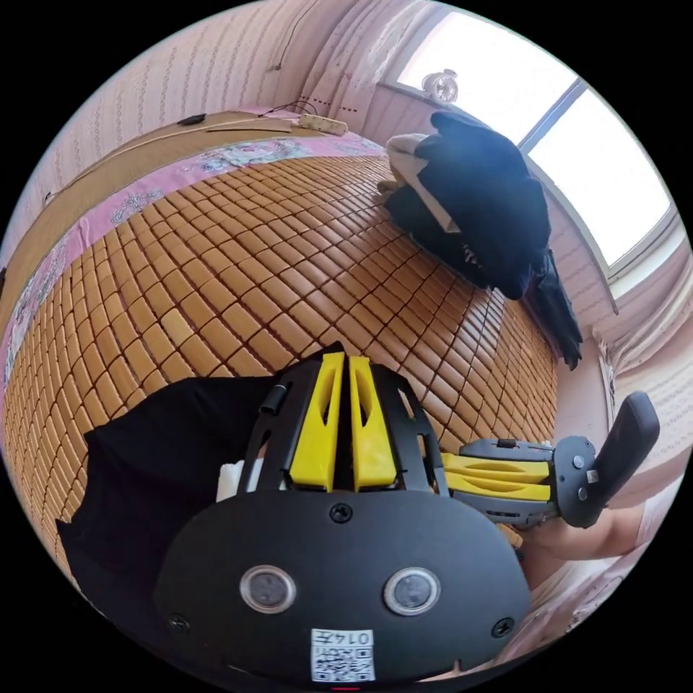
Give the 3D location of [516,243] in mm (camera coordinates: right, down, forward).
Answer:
(237, -157, 204)

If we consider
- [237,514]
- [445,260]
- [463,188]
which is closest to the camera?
[237,514]

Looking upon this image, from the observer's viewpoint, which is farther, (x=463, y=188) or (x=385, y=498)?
(x=463, y=188)

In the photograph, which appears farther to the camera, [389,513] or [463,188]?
[463,188]

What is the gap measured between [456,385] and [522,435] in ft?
0.60

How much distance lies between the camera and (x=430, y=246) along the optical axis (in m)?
0.30

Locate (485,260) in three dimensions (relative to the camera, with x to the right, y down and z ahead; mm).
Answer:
(217, -149, 262)

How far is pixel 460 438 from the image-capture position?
0.20 m

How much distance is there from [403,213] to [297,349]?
0.29m

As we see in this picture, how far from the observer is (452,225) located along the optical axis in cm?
25.1

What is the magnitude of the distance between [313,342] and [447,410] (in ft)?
0.53

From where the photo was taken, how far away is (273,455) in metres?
0.06

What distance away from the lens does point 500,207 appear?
18.1 cm

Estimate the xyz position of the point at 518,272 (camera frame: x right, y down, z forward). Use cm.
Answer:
(27.0, -13.0, 24.2)

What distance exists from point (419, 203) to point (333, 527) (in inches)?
14.88

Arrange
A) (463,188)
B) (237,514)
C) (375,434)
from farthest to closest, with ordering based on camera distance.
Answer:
(463,188) → (375,434) → (237,514)

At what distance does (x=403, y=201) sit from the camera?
10.88 inches

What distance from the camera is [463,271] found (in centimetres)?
30.3

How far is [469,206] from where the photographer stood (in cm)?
21.2

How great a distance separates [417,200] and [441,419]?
32.2cm

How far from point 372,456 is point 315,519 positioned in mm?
30

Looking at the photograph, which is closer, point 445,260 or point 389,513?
point 389,513

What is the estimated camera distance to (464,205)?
21.5cm
